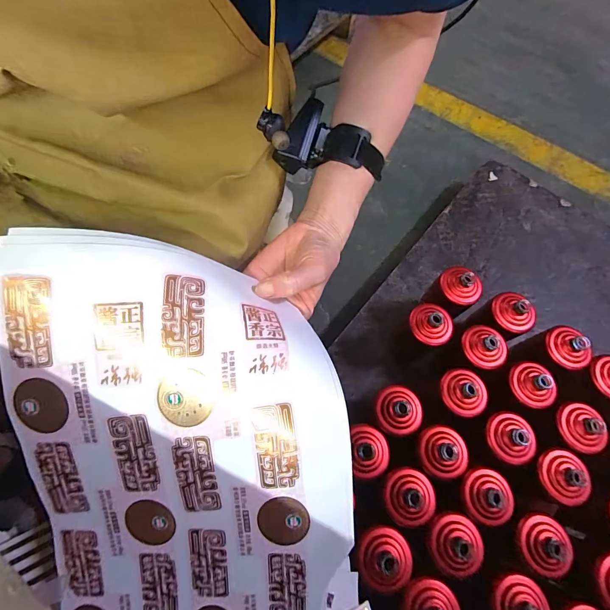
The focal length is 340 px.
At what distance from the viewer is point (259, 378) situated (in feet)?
0.79

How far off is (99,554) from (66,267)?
0.724ft

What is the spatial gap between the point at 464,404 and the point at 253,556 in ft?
1.43

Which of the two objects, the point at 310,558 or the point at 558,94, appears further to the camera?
the point at 558,94

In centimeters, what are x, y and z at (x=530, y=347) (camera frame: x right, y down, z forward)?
(55.3, 10.3, 82.9)

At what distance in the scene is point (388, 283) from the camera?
2.714 ft

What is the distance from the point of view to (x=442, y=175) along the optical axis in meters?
1.09

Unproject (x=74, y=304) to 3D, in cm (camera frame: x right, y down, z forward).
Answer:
(-15.5, 0.0, 22.8)

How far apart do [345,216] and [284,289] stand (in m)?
0.11

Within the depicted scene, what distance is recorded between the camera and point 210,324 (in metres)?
0.24

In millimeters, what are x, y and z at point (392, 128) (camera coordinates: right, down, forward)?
(84, -170, 326)

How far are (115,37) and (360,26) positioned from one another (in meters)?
0.23

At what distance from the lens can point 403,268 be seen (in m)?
0.84

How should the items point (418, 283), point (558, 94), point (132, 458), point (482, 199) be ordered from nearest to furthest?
point (132, 458), point (418, 283), point (482, 199), point (558, 94)

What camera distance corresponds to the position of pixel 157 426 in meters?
0.23

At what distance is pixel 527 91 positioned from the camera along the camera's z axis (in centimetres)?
124.2

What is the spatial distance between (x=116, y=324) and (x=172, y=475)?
11.5 cm

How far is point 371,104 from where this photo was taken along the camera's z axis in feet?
1.03

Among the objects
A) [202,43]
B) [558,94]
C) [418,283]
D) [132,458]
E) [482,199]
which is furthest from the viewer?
[558,94]

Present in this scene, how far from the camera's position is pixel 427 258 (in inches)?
33.90

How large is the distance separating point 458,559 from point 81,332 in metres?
0.56

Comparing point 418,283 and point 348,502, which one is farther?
point 418,283

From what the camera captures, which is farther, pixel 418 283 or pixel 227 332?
pixel 418 283
